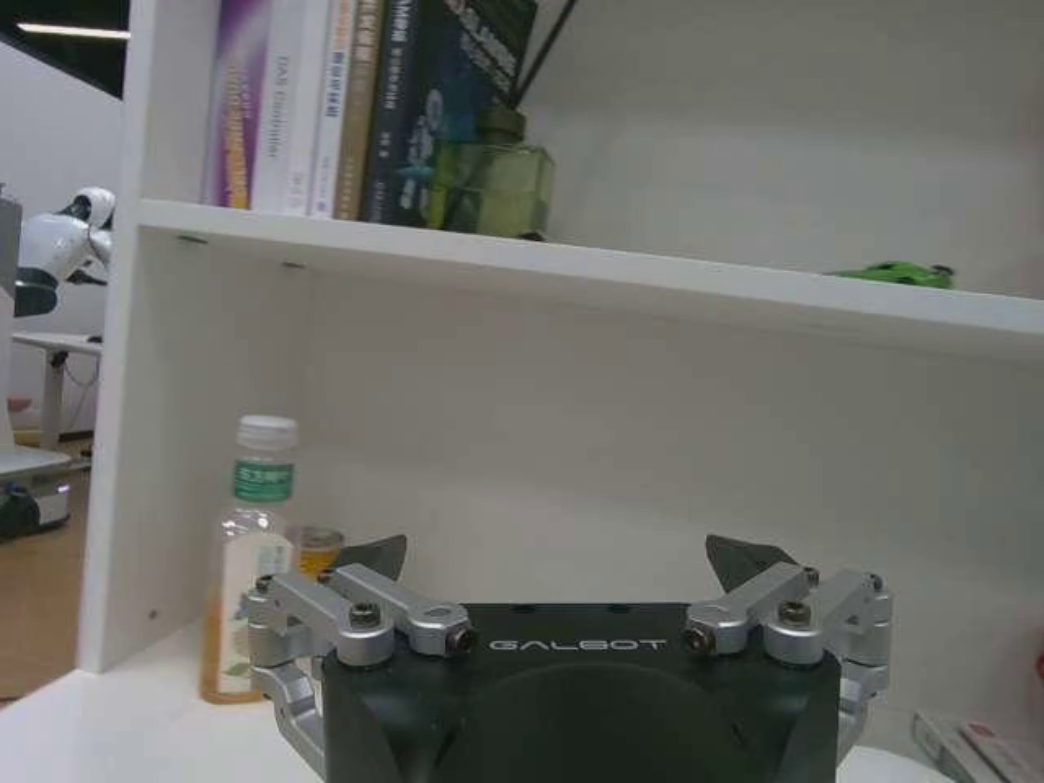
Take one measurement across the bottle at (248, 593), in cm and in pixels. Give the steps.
Physical size ≈ 20.4 cm
Endpoints: (234, 702), (273, 416)
Size in pixels = sqrt((273 - 234)^2 + (702 - 416)^2) = 289 px
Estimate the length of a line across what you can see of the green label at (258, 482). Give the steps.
Physical size ≈ 3.9 cm
Endpoints: (234, 482), (292, 482)
Size in pixels = 292 - 234 = 58 px
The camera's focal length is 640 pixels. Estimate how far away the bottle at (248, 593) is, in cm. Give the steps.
Distance = focal length * physical size / size in pixels = 640 * 20.4 / 289 = 45.2 cm
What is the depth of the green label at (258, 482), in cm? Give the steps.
Distance = focal length * physical size / size in pixels = 640 * 3.9 / 58 = 43.0 cm
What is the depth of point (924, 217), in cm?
55.2
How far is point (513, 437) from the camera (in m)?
0.637
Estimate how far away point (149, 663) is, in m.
0.491
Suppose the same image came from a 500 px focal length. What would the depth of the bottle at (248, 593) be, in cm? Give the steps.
Distance = focal length * physical size / size in pixels = 500 * 20.4 / 289 = 35.3 cm
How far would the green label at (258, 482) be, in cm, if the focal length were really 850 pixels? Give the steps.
Distance = focal length * physical size / size in pixels = 850 * 3.9 / 58 = 57.2 cm
